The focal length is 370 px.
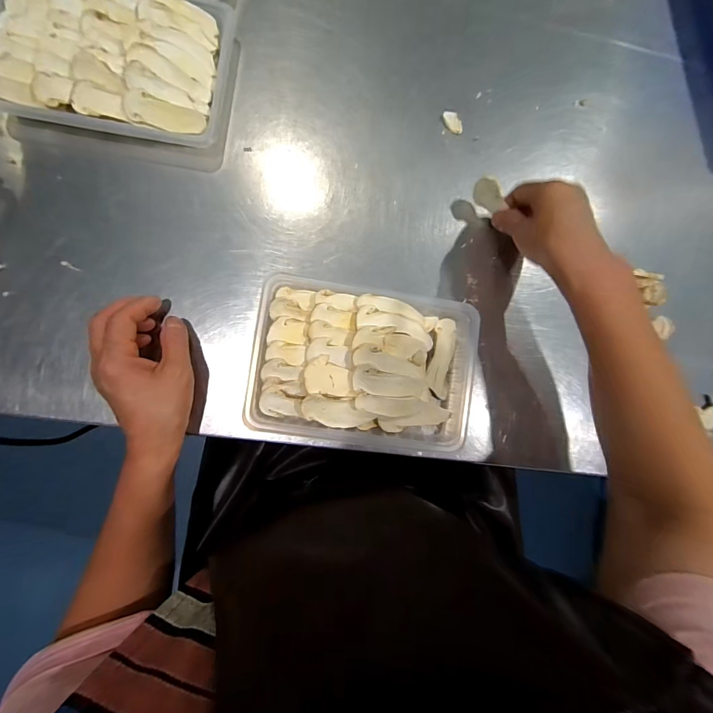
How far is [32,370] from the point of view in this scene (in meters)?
0.330

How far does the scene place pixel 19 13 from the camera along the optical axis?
1.087 feet

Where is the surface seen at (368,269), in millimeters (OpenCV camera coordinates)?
(12, -89, 377)

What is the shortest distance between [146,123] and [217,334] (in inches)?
8.09

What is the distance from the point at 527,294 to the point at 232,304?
306mm

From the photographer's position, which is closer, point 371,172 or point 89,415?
point 89,415

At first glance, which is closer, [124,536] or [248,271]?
[124,536]

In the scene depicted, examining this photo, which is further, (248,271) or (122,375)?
(248,271)

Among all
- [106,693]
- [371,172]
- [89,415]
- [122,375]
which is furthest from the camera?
[371,172]

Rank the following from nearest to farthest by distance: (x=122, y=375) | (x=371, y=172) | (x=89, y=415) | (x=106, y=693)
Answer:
(x=106, y=693), (x=122, y=375), (x=89, y=415), (x=371, y=172)

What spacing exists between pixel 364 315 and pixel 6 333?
32.1cm

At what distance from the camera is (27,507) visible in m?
1.085

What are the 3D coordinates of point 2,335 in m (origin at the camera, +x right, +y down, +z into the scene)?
(-0.316, -0.019, 0.330)

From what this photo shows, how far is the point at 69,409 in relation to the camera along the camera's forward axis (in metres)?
0.334

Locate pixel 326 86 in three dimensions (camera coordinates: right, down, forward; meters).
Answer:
(-0.031, -0.281, 0.385)

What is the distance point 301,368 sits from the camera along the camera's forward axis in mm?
337

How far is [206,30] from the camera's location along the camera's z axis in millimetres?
351

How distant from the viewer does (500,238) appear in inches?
15.56

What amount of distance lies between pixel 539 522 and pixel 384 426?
24.6 cm

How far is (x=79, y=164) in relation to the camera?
1.140 ft

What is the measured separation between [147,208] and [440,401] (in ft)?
1.119

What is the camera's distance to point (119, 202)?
1.157ft

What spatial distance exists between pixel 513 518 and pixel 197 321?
0.428 metres
